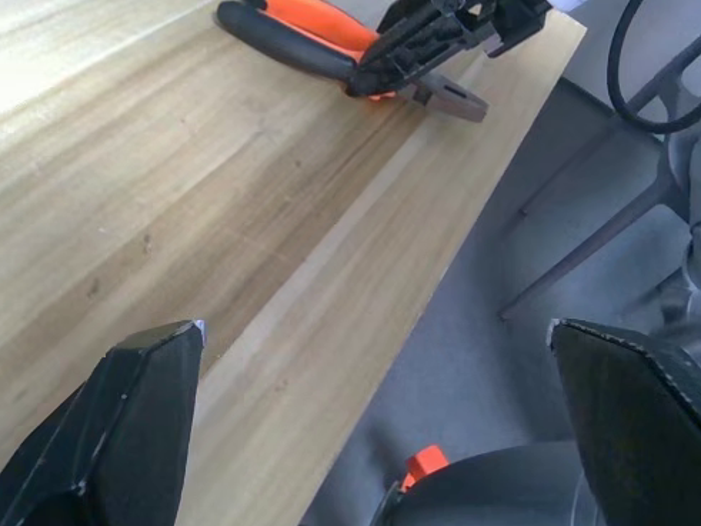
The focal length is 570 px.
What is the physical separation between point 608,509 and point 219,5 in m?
0.310

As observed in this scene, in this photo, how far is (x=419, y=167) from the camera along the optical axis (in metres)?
0.298

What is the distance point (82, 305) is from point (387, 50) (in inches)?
7.49

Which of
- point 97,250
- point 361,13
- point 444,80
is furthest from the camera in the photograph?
point 361,13

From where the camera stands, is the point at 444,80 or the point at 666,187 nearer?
the point at 444,80

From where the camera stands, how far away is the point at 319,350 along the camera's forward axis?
216 millimetres

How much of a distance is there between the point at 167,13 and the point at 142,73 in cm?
5.4

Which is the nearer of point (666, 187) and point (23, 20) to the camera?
point (23, 20)

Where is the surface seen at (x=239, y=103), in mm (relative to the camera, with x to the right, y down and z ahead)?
(-55, -78, 280)

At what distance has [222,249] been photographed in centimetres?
22.7

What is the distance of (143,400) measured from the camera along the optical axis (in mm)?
72

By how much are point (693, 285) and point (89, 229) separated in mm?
739

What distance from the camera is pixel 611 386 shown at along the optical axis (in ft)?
0.275

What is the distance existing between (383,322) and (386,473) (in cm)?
72.4

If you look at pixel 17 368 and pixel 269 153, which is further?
pixel 269 153

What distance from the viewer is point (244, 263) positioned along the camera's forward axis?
8.94 inches

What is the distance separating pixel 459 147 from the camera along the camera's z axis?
318 millimetres

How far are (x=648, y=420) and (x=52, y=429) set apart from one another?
0.248 ft

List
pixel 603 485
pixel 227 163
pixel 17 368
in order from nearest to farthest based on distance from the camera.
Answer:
pixel 603 485 < pixel 17 368 < pixel 227 163

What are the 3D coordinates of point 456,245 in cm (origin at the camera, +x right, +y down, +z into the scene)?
(5.1, -0.8, 27.5)

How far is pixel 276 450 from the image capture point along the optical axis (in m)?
0.189

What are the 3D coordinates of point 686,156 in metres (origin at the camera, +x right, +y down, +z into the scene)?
(0.485, -0.154, 0.831)

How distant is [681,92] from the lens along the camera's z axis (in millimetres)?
937
